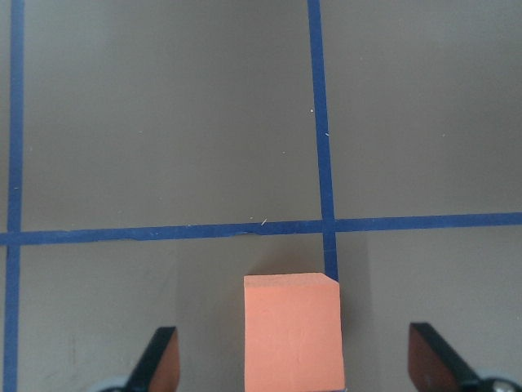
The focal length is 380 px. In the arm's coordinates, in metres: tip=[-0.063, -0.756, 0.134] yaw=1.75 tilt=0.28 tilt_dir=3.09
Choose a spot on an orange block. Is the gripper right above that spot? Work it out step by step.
Orange block: pixel (292, 309)
Spot straight below the gripper: (277, 313)
Gap right in the image ~ 0.009 m
Gap up in the image ~ 0.001 m
Image right, in the arm's axes = (cos(yaw), sin(yaw)) = (cos(1.75), sin(1.75)) = (-0.178, 0.984)
Image up, in the arm's axes = (-sin(yaw), cos(yaw)) = (-0.984, -0.178)
Move = gap right * image right + gap up * image up = 0.009 * (-0.178, 0.984) + 0.001 * (-0.984, -0.178) = (-0.003, 0.009) m
Target = tip + move = (-0.063, -0.756) + (-0.003, 0.009) = (-0.066, -0.747) m
Distance to move = sqrt((-0.003)**2 + 0.009**2) = 0.009 m
Lined up (within 0.02 m)? 0.009 < 0.02, so yes
